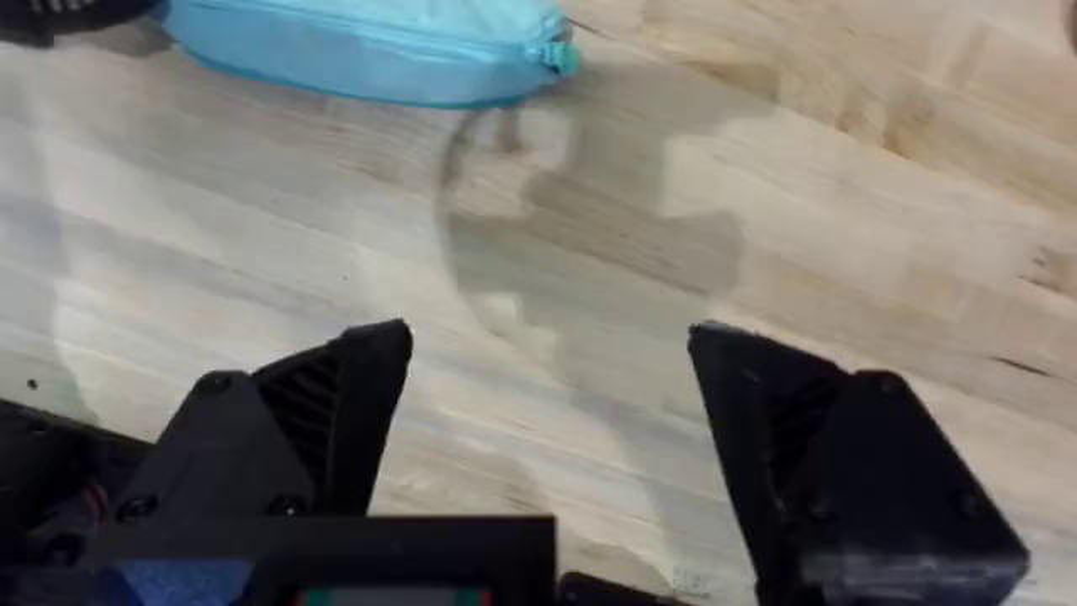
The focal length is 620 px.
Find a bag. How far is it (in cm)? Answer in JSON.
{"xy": [372, 41], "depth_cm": 30.6}
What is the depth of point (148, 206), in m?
0.408
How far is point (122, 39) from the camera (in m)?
0.382
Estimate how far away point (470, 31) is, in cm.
31.1
